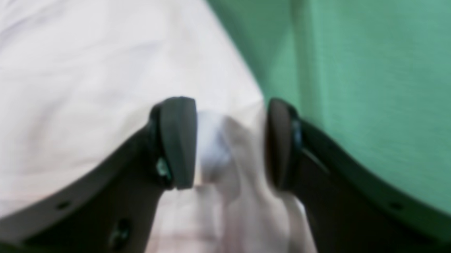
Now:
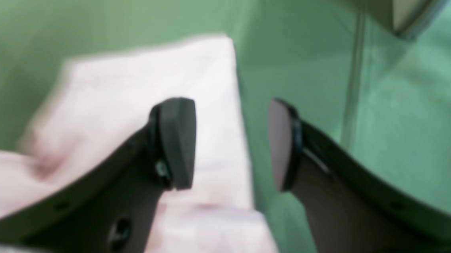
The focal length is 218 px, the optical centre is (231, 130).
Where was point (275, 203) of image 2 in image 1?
[213, 175]
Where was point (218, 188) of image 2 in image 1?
hidden
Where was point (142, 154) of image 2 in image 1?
on the gripper
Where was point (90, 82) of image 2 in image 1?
out of view
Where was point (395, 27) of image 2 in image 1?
out of view
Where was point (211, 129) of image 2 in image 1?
[100, 93]
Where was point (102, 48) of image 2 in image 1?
out of view
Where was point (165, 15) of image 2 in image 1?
out of view
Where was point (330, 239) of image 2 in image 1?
on the gripper
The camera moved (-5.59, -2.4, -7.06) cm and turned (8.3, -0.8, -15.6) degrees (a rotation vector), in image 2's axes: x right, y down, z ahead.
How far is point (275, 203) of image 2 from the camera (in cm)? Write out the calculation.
Same point in image 1: (213, 175)
Lens distortion: small
Without the rotation = (213, 175) rotated by (-8.3, 0.8, 15.6) degrees = (199, 202)
Parallax in x = 199 - 275 = -76 px
Pixels from centre = 199 - 231 = -32 px
Depth = (focal length * move right - pixels from centre * move ahead) / parallax = (218 * (-5.59) - (-32) * (-7.06)) / (-76) = (-1218.62 - 225.92) / (-76) = -1444.54 / (-76) = 19.0 cm
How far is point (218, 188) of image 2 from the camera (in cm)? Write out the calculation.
Same point in image 1: hidden, so can't triangulate
Depth: about 19.4 cm
